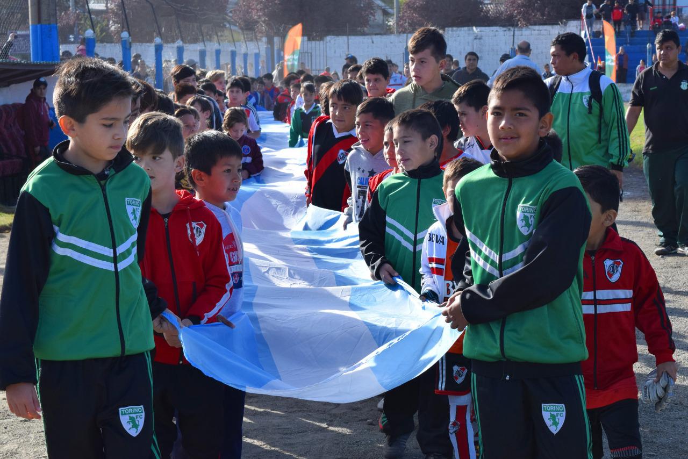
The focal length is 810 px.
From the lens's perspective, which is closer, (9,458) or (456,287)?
(456,287)

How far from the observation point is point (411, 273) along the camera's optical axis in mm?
4309

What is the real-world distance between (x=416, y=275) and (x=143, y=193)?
174 centimetres

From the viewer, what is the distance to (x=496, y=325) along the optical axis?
115 inches

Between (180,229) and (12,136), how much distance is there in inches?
439

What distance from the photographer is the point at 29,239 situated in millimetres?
2717

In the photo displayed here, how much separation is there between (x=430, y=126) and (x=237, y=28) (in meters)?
58.3

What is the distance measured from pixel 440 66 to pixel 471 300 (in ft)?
12.8

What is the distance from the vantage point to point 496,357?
9.53 feet

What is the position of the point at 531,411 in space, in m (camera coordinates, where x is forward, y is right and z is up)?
(2.91, 0.68, -0.65)

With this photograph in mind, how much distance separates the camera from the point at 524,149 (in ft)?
9.64

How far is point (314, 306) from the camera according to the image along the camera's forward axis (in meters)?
4.60

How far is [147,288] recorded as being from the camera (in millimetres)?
3309

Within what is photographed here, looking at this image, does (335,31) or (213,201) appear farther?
(335,31)

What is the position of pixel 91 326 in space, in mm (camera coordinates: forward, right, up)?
(2850, -889, -342)

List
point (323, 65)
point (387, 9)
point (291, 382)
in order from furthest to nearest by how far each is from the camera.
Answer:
point (387, 9), point (323, 65), point (291, 382)

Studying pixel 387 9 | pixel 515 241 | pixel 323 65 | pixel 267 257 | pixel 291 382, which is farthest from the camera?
pixel 387 9

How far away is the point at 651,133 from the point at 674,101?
420 mm

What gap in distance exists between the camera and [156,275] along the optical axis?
141 inches

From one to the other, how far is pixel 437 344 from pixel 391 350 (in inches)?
9.2

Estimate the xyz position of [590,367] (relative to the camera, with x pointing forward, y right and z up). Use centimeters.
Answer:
(361, 110, -62)

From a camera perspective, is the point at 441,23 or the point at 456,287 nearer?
the point at 456,287

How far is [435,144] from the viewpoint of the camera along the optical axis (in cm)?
439
